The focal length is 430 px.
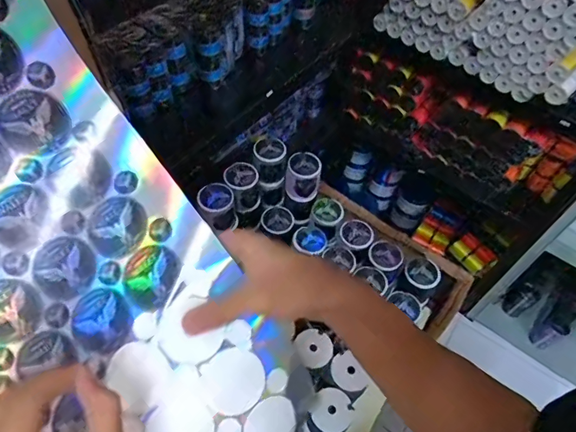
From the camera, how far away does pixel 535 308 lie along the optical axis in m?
1.497

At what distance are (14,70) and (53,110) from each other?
0.120 ft

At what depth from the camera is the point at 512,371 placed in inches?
64.28

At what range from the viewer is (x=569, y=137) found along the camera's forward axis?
1082 mm

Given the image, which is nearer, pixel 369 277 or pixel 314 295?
pixel 314 295

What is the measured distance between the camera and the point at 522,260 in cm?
143.7

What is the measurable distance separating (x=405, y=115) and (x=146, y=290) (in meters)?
1.097

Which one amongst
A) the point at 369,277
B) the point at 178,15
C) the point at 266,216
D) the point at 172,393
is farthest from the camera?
the point at 178,15

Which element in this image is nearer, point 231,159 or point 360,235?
point 360,235

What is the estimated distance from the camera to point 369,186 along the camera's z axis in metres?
1.758

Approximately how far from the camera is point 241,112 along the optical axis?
986mm

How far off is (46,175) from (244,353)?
0.211 m

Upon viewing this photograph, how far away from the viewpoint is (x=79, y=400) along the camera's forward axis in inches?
9.86

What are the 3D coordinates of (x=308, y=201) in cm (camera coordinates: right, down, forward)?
(3.5, -2.5, 75.7)

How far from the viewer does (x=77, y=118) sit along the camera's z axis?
0.349 metres

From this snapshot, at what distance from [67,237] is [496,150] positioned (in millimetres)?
1134

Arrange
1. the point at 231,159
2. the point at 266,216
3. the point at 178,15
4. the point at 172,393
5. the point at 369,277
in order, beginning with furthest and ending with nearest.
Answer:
the point at 231,159 > the point at 178,15 > the point at 266,216 > the point at 369,277 > the point at 172,393

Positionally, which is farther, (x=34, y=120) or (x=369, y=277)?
(x=369, y=277)

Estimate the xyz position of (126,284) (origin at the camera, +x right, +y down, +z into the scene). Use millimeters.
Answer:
(-126, 53, 337)

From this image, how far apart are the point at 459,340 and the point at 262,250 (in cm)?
157.3

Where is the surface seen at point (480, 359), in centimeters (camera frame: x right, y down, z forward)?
(74.3, 55.5, 167.5)

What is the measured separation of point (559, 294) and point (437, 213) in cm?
49.1

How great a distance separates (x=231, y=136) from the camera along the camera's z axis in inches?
37.82
